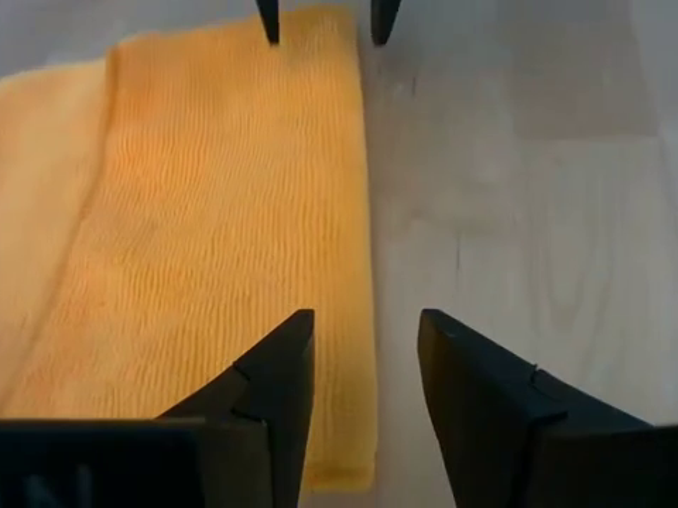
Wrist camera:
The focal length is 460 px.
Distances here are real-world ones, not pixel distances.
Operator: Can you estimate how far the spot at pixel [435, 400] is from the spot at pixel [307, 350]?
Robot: 1.1 inches.
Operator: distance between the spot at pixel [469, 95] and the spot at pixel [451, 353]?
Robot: 5.1 inches.
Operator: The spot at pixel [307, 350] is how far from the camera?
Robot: 3.6 inches.
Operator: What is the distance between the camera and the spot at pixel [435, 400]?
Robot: 3.7 inches.
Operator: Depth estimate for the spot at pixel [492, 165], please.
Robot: 6.5 inches.
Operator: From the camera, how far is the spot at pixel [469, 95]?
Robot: 7.2 inches.
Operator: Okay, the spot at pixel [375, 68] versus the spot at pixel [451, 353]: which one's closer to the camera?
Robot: The spot at pixel [451, 353].
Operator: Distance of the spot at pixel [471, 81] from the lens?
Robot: 7.3 inches.
